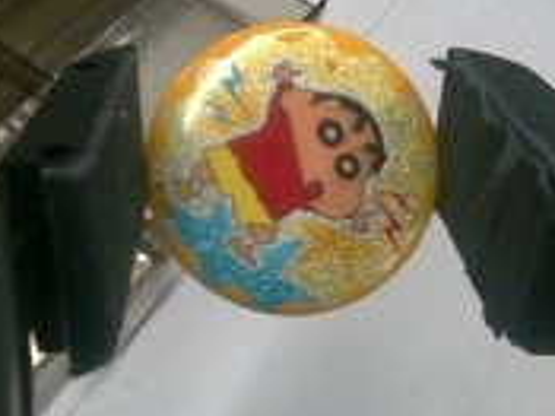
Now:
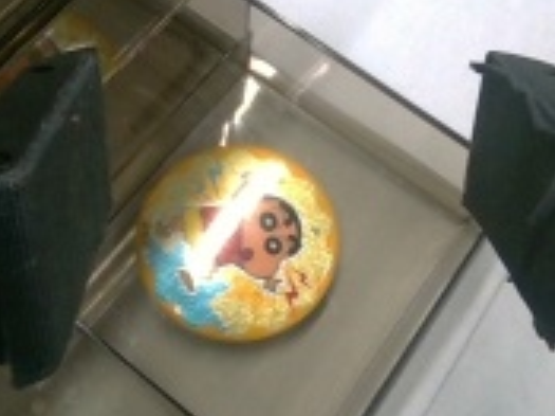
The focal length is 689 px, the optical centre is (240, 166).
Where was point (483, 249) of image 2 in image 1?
hidden
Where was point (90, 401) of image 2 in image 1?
hidden
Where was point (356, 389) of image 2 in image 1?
hidden
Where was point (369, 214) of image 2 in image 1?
hidden
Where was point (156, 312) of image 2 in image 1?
hidden
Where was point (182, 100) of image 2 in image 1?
out of view
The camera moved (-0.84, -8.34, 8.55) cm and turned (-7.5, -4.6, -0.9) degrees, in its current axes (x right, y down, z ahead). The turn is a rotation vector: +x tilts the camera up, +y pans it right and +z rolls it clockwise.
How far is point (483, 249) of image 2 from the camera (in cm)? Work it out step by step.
In image 1: hidden, so can't triangulate
Depth by eye ≈ 15.5 cm
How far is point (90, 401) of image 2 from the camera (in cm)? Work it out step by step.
In image 1: hidden, so can't triangulate
Depth by eye ≈ 13.9 cm
